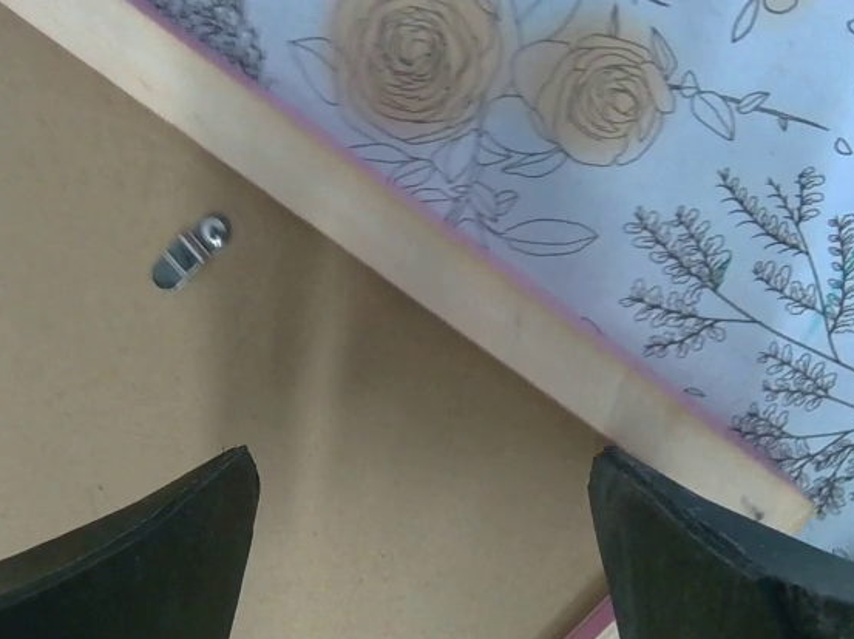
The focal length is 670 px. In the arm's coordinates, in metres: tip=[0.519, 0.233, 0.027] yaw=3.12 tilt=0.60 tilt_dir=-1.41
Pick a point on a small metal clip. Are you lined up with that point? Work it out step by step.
Small metal clip: at (193, 247)
Where the gripper would land if it went straight down: (432, 428)
Offset right in the picture: about -0.058 m
Offset up in the picture: about 0.045 m
Picture right, in the arm's axes = (cos(yaw), sin(yaw)) = (cos(3.12), sin(3.12)) = (-1.000, 0.022)
Picture up, in the arm's axes = (-sin(yaw), cos(yaw)) = (-0.022, -1.000)
Move = offset right * picture right + offset up * picture up = -0.058 * (-1.000, 0.022) + 0.045 * (-0.022, -1.000) = (0.057, -0.046) m
Target = tip + move = (0.519, 0.233) + (0.057, -0.046) = (0.576, 0.187) m
Length of the move = sqrt(0.057^2 + (-0.046)^2) = 0.073 m
Lined up (within 0.02 m)? 0.073 >= 0.02, so no
